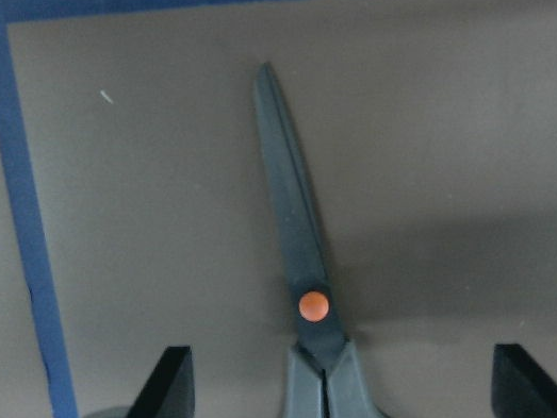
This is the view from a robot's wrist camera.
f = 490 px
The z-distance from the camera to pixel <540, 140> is 6.4 in.
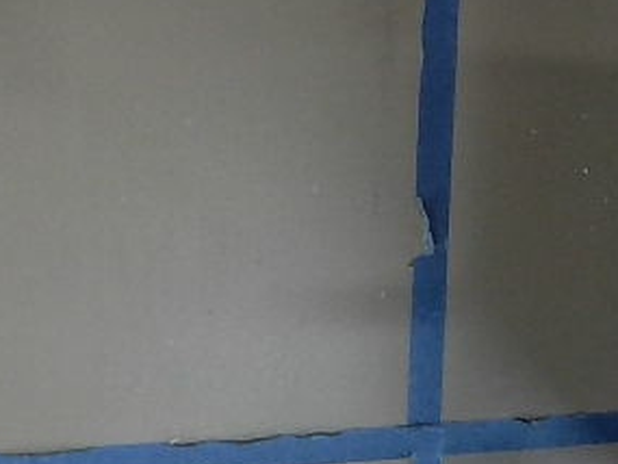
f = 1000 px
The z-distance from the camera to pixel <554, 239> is 11.0 in.
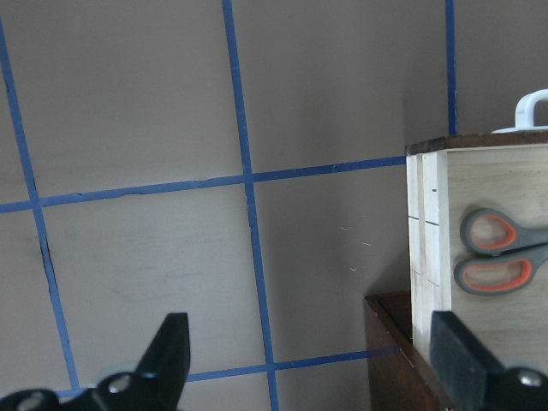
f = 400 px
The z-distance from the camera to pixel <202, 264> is 18.3 in.
